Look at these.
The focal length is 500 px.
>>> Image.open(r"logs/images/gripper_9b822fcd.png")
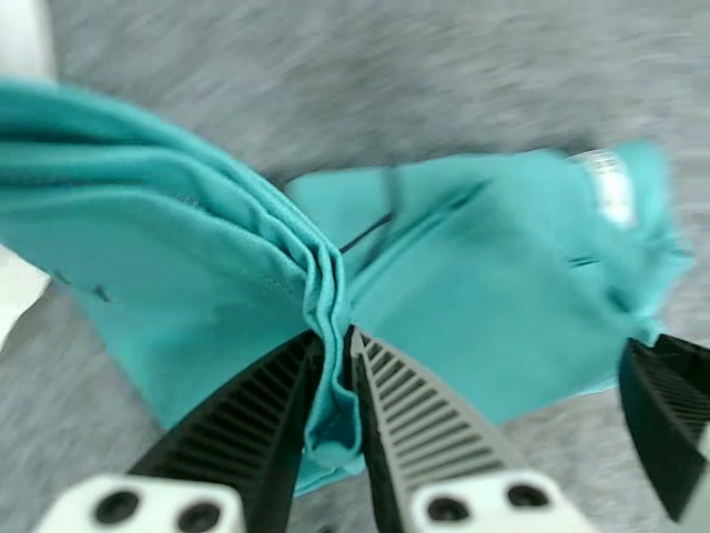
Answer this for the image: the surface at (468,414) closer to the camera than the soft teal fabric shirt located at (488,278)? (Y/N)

Y

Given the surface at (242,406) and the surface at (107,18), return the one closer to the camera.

The surface at (242,406) is nearer the lens.

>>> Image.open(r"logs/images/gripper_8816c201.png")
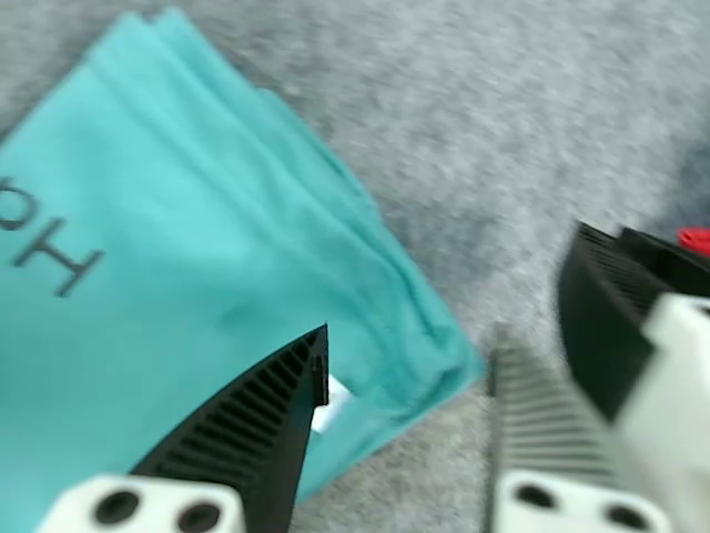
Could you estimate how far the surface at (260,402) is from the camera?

Somewhere near 3.9 inches.

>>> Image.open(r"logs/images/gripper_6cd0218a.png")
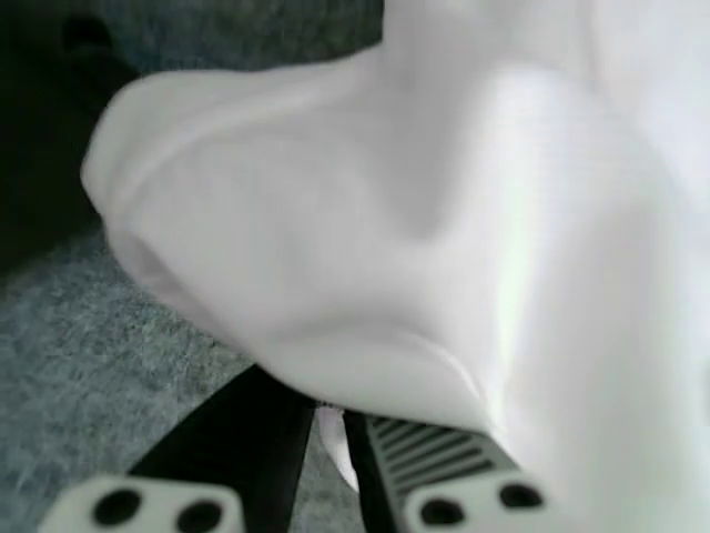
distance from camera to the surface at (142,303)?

Looks like 5.1 inches.

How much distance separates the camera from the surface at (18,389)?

Somewhere near 5.2 inches.

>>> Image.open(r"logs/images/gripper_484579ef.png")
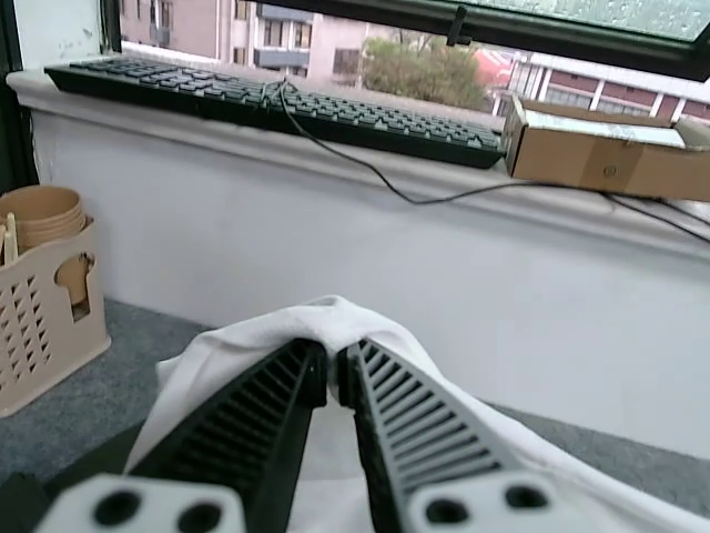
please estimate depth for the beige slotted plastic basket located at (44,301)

18.2 inches from the camera.

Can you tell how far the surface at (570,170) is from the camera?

It's roughly 16.2 inches from the lens.

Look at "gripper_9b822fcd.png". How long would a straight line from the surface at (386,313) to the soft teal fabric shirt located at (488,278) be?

Approximately 1.6 inches.

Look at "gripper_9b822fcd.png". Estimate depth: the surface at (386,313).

Around 7.5 inches.

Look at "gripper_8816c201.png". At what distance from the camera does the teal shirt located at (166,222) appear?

I'd say 6.1 inches.

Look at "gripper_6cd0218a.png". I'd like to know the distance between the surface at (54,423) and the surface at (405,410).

Straight line: 3.7 inches.

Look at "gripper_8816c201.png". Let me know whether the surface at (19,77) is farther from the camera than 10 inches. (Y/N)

N

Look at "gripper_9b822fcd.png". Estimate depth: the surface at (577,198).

Around 7.7 inches.

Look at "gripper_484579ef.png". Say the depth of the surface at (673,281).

It's about 18.3 inches away.

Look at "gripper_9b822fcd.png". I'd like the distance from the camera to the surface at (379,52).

That's 7.6 inches.

